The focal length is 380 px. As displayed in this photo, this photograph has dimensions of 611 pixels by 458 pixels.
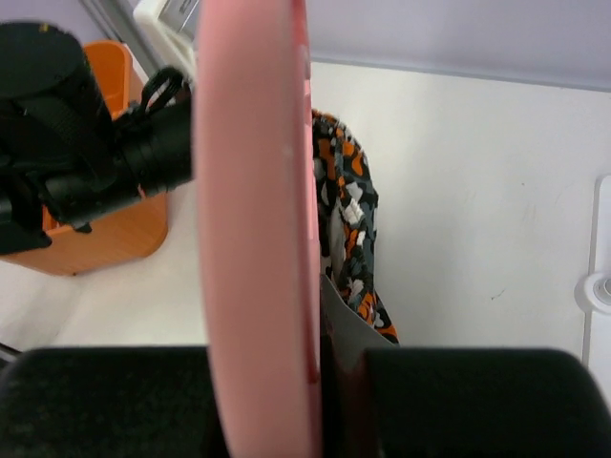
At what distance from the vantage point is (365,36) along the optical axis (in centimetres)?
71.6

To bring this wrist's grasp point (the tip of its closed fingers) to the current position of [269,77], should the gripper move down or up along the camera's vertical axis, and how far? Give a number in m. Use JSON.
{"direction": "up", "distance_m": 0.041}

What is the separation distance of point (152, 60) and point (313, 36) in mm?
515

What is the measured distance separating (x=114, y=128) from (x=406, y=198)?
467 millimetres

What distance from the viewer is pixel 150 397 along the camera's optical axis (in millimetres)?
31

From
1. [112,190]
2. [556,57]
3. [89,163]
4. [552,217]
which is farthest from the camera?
[556,57]

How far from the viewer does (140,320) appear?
0.595 m

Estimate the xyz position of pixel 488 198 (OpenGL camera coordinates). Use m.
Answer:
(0.281, 0.054, -0.583)

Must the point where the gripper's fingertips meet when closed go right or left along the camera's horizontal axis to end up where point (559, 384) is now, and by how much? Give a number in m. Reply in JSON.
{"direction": "right", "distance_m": 0.023}

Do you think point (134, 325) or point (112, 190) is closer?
point (112, 190)

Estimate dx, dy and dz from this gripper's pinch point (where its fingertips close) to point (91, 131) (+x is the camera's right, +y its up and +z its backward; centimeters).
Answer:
(-11.7, 7.5, -5.2)

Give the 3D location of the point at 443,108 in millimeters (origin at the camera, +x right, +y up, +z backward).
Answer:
(242, 226, -672)

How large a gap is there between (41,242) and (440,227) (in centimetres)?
50.4

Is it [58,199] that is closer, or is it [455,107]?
[58,199]

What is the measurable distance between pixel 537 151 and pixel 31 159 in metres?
0.668

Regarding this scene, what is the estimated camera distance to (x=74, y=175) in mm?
227

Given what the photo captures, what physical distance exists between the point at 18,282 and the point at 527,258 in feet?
2.797

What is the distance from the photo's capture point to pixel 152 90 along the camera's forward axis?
0.247 m

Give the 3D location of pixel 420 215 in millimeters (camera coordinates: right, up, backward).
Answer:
(176, 28, -591)

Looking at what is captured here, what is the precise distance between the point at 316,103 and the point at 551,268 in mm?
492

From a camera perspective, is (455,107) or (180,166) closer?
(180,166)

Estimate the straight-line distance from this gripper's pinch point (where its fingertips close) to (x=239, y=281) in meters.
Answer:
0.102

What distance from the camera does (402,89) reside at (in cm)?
70.8

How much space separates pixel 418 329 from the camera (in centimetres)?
51.9

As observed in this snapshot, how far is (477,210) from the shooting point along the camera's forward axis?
579 millimetres

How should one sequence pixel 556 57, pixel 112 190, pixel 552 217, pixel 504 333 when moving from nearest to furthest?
pixel 112 190 → pixel 504 333 → pixel 552 217 → pixel 556 57

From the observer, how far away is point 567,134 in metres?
0.608
